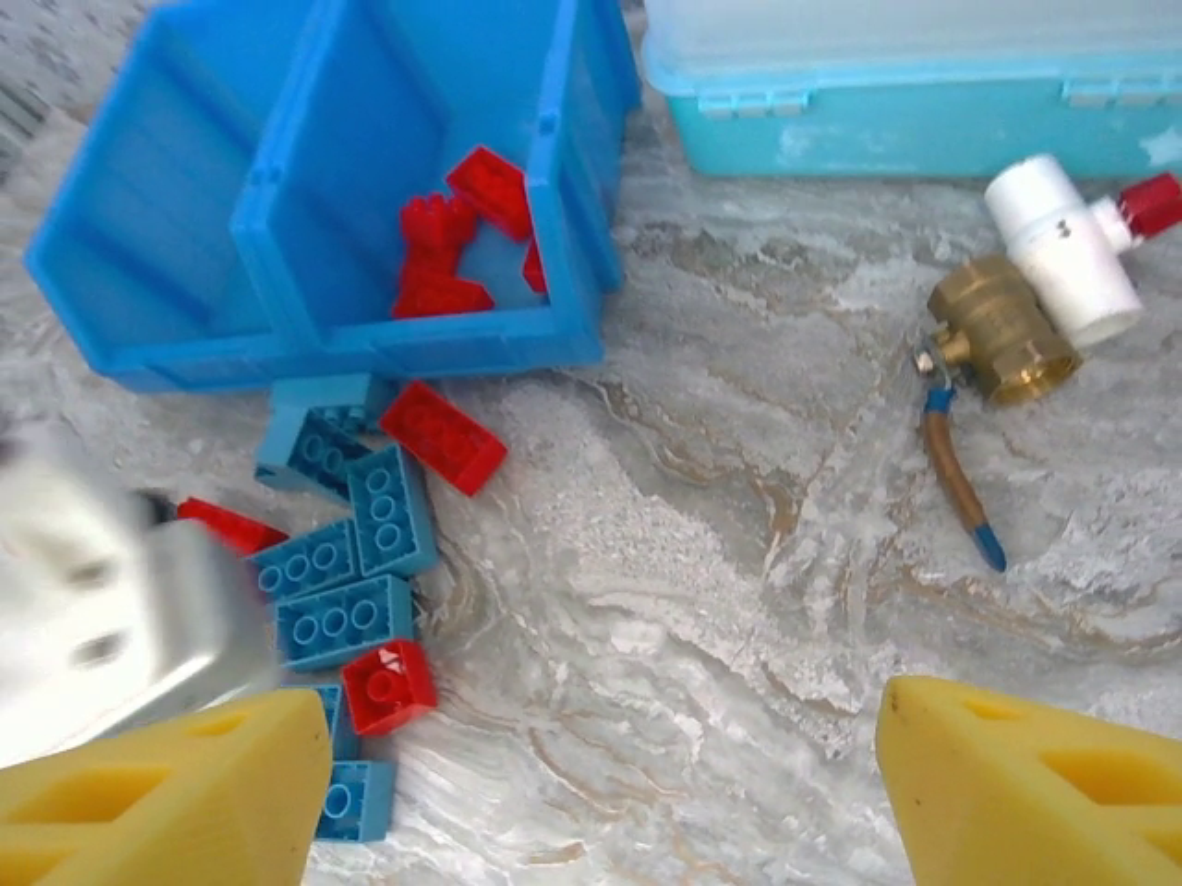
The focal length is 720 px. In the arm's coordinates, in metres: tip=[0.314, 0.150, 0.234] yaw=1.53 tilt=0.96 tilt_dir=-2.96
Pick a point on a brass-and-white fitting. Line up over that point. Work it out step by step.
Brass-and-white fitting: pixel (1027, 305)
Where the gripper would land: (773, 782)
Offset right in the image ≈ 0.129 m
Offset up in the image ≈ 0.170 m
Image right, in the arm's axes = (cos(yaw), sin(yaw)) = (cos(1.53), sin(1.53)) = (0.041, 0.999)
Image up, in the arm's axes = (-sin(yaw), cos(yaw)) = (-0.999, 0.041)
Move = offset right * image right + offset up * image up = 0.129 * (0.041, 0.999) + 0.170 * (-0.999, 0.041) = (-0.165, 0.136) m
New position = tip + move = (0.314, 0.150) + (-0.165, 0.136) = (0.149, 0.286) m
Distance to move = sqrt((-0.165)^2 + 0.136^2) = 0.214 m
Lined up already (within 0.02 m)? 0.214 >= 0.02, so no
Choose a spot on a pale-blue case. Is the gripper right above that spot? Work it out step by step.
Pale-blue case: pixel (907, 74)
Where the gripper would land: (773, 782)
Offset right in the image ≈ 0.101 m
Offset up in the image ≈ 0.267 m
Image right, in the arm's axes = (cos(yaw), sin(yaw)) = (cos(1.53), sin(1.53)) = (0.041, 0.999)
Image up, in the arm's axes = (-sin(yaw), cos(yaw)) = (-0.999, 0.041)
Move = offset right * image right + offset up * image up = 0.101 * (0.041, 0.999) + 0.267 * (-0.999, 0.041) = (-0.263, 0.112) m
New position = tip + move = (0.314, 0.150) + (-0.263, 0.112) = (0.051, 0.262) m
Distance to move = sqrt((-0.263)^2 + 0.112^2) = 0.286 m
Lined up (within 0.02 m)? 0.286 >= 0.02, so no
